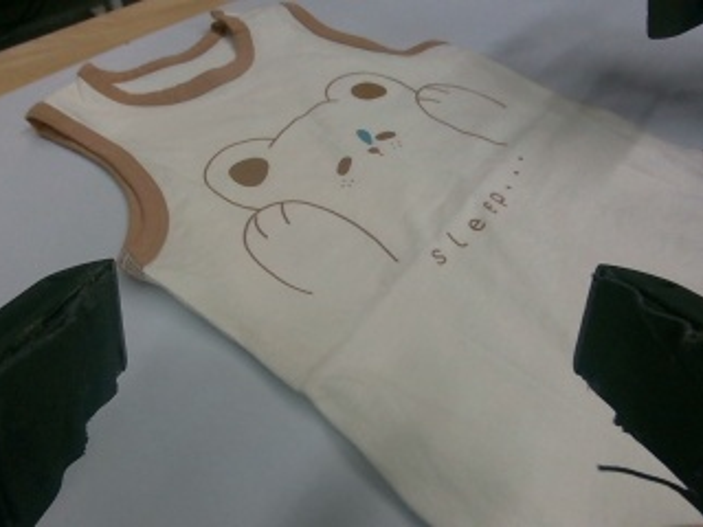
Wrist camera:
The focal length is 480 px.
point (302,359) range from camera = 184 mm
point (260,128) depth (from camera) = 277 mm
point (321,345) observed depth = 189 mm
camera-nearest of point (697,198) and point (469,301) = Point (469,301)
